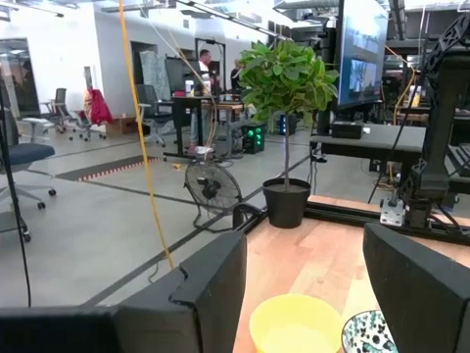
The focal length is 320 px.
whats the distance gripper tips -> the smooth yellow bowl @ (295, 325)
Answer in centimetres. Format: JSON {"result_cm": 39.9}
